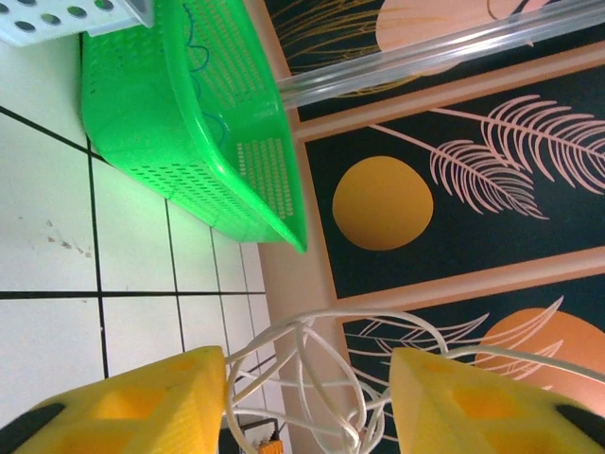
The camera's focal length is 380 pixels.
the spot at 470,312 observed depth ... 62.9 cm
the spot at 158,288 observed depth ... 31.1 cm
the spot at 158,288 to the spot at 571,258 dist ... 64.0 cm
camera range to the spot at 399,340 ... 64.3 cm
the spot at 399,340–the spot at 83,147 distance ... 56.0 cm
the spot at 110,47 camera distance ... 25.0 cm
less depth (the spot at 83,147 vs the spot at 420,74) ... the spot at 83,147
the spot at 571,258 depth from viewpoint ... 61.0 cm
